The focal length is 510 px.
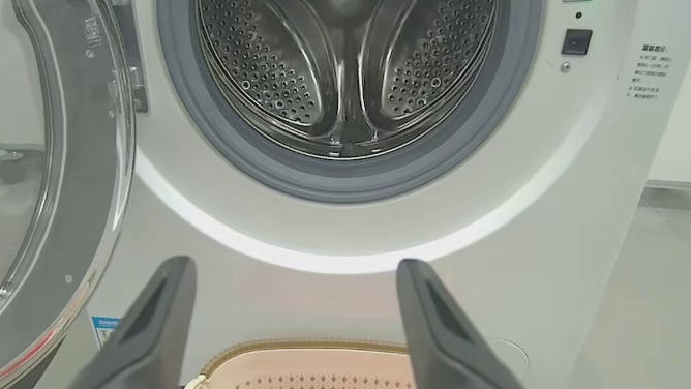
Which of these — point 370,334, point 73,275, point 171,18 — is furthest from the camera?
point 370,334

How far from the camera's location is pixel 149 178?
49.5 centimetres

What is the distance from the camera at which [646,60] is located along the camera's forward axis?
43.6 cm

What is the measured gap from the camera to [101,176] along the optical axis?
32.5 centimetres

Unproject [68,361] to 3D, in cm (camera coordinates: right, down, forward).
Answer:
(-38.3, 23.2, 66.1)

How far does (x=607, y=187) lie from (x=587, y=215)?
0.106 ft

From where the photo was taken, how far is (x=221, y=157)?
496mm

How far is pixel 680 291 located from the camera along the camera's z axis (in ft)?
2.958

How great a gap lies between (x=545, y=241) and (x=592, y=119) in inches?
4.94

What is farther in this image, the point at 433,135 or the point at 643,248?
the point at 643,248

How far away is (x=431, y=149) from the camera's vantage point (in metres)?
0.496

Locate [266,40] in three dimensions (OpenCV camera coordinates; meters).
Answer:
(-0.117, -0.228, 0.759)

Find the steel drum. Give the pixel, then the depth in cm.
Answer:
(348, 2), 74.2 cm

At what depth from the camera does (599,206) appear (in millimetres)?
498

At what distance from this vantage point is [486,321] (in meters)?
0.557

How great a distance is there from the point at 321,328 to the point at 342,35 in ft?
1.437

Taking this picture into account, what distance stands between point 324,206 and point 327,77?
34.8 cm

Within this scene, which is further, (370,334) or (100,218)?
(370,334)
